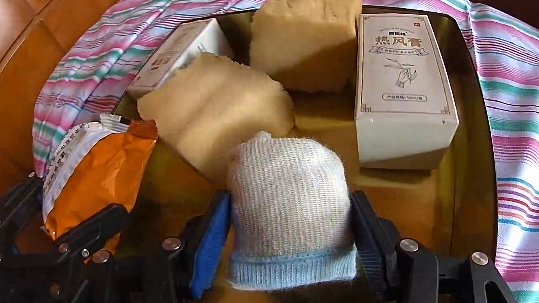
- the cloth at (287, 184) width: 0.052 metres
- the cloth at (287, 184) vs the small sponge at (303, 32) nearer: the cloth
